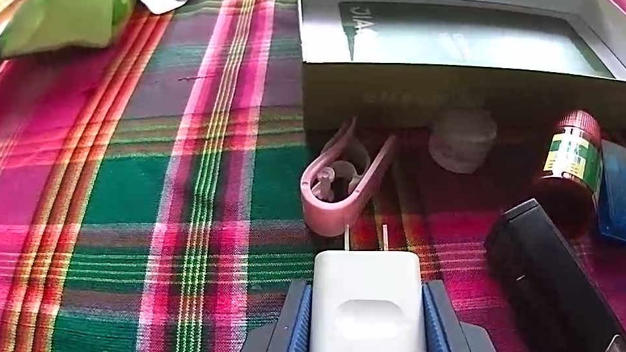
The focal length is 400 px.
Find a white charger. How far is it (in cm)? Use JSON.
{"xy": [366, 315], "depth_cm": 10.6}
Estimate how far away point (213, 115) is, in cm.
18.1
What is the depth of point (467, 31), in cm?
24.6
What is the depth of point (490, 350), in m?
0.085
